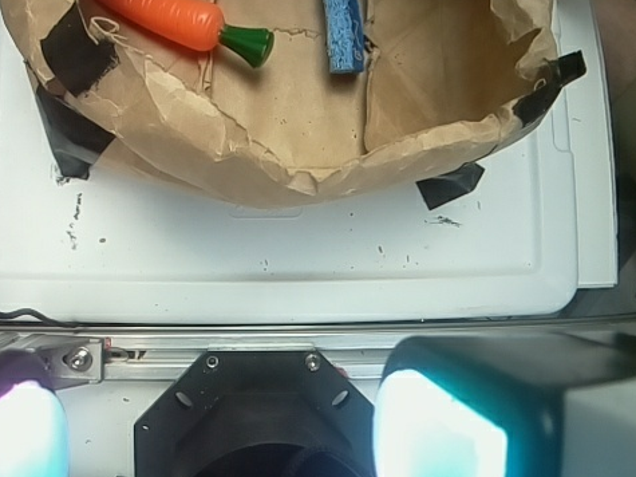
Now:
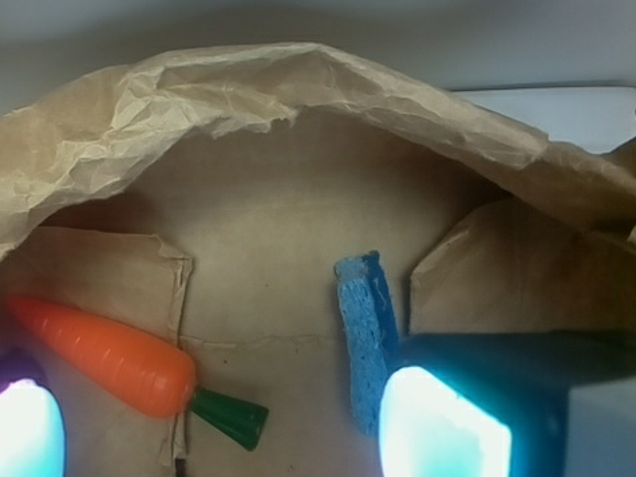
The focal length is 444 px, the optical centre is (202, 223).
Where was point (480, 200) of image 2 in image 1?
out of view
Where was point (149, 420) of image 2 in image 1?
[187, 67]
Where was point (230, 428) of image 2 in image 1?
[247, 47]
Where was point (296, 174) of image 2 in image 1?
out of view
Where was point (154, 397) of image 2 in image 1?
[197, 26]
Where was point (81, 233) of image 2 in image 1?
out of view
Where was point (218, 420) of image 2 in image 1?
[239, 44]
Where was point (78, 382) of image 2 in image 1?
[138, 42]
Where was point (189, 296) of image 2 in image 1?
out of view
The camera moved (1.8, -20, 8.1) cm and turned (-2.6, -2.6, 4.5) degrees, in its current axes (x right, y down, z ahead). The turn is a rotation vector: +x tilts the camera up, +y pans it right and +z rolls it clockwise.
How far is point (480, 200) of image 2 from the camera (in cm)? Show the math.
Match in image 1: out of view, so can't triangulate
Depth by eye ≈ 18.7 cm
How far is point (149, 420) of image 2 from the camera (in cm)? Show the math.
Match in image 1: (187, 67)
Lens distortion: small
Without the rotation = (187, 67) rotated by (2.6, 2.6, -4.5) degrees = (194, 45)
Disparity in y = 45 − 420 = -375 px
Pixels from centre = 45 − 223 = -178 px
Depth = (focal length × move down − pixels from centre × move ahead) ÷ disparity = (444 × (-20) − (-178) × 8.1) ÷ (-375) = (-8880 − (-1441.8)) ÷ (-375) = -7438.2 ÷ (-375) = 19.8 cm
